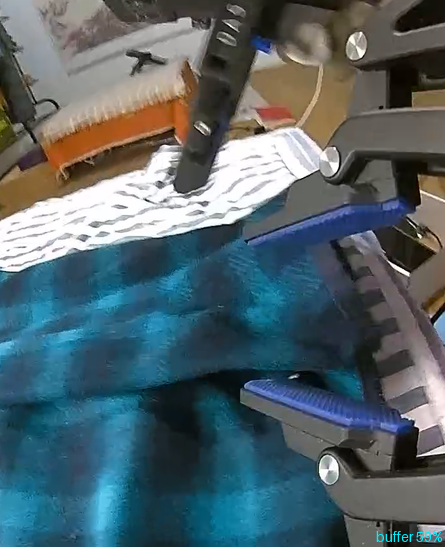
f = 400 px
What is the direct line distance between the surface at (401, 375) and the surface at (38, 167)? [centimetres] 200 centimeters
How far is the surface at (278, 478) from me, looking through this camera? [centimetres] 12 centimeters
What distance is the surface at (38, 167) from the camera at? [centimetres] 179 centimeters
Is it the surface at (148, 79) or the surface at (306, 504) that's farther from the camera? the surface at (148, 79)
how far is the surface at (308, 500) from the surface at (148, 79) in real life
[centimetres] 212 centimeters
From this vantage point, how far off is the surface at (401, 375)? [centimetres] 15 centimeters
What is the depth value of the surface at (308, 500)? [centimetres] 12 centimeters
